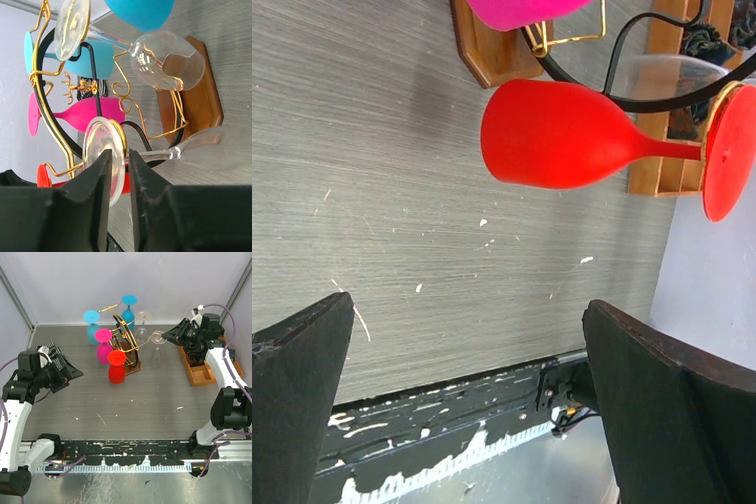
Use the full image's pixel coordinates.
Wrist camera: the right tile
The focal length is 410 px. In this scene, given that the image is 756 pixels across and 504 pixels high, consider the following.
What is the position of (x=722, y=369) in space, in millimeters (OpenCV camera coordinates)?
(44, 24, 86)

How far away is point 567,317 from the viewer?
25.32 inches

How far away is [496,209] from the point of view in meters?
0.483

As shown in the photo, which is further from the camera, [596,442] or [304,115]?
[596,442]

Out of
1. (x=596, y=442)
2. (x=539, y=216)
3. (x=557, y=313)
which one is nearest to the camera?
(x=539, y=216)

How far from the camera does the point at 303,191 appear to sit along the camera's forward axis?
1.055 ft

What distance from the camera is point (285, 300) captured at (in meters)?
0.329

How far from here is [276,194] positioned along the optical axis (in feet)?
1.009

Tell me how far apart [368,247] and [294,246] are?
68mm

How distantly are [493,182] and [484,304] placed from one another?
147 mm

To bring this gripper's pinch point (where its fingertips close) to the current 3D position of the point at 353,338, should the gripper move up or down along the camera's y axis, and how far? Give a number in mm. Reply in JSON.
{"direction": "down", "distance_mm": 65}

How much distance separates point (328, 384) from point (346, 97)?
0.280m

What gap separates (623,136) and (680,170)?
47.9 centimetres

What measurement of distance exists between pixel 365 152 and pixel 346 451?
296 millimetres

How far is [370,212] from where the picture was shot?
369mm

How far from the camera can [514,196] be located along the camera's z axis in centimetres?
50.1

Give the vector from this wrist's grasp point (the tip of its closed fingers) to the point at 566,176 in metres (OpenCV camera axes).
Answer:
(0.060, -0.074, 0.163)

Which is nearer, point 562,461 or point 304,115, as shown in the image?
point 304,115

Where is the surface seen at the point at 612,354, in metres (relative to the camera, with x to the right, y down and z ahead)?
(0.031, 0.029, 0.119)

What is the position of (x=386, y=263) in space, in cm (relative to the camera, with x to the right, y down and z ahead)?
(-11.5, 1.2, 39.2)

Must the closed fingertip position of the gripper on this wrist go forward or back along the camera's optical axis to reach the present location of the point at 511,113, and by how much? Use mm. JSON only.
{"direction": "forward", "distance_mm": 166}

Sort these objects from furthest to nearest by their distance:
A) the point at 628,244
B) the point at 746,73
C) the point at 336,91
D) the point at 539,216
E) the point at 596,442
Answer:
the point at 596,442
the point at 628,244
the point at 539,216
the point at 336,91
the point at 746,73

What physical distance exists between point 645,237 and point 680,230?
0.168 metres

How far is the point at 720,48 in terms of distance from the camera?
0.633 m

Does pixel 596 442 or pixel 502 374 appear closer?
pixel 502 374

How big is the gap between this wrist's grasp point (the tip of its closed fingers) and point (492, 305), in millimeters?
368

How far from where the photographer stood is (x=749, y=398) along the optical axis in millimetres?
63
